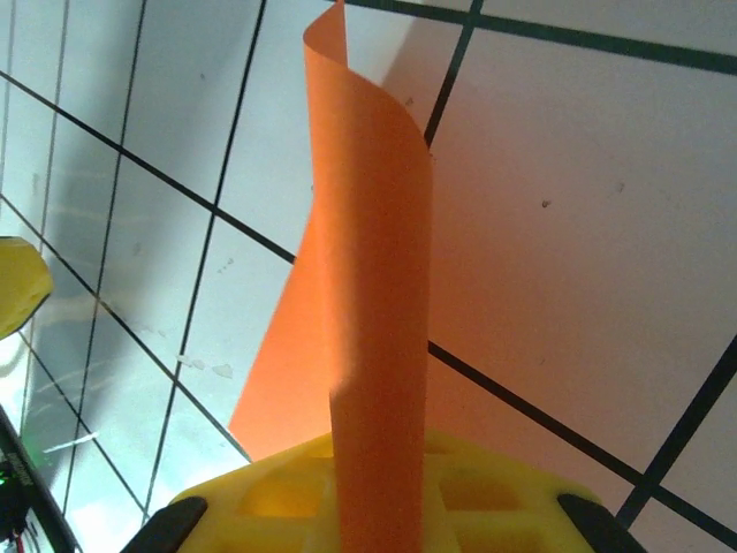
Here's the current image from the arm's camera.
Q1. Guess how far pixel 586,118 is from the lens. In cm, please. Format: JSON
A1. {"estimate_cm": 12.1}

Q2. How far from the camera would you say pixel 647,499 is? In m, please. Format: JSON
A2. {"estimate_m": 0.118}

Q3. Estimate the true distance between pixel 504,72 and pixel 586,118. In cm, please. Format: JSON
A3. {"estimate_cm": 2.8}

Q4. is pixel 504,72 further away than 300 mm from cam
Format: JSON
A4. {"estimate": false}

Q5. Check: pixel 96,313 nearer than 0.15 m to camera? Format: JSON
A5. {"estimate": false}

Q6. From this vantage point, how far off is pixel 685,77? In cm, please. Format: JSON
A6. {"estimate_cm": 10.8}

